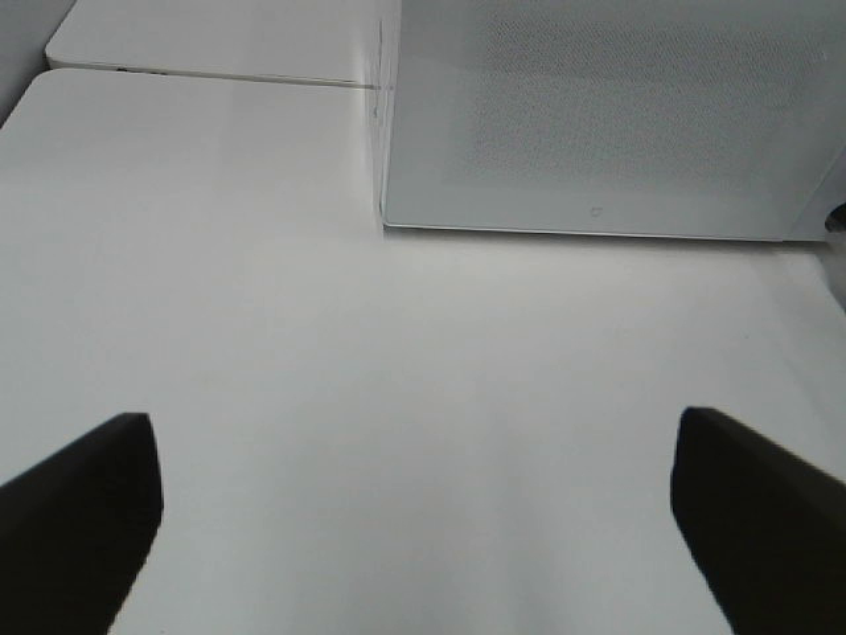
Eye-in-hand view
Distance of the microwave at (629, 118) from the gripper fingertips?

39.9cm

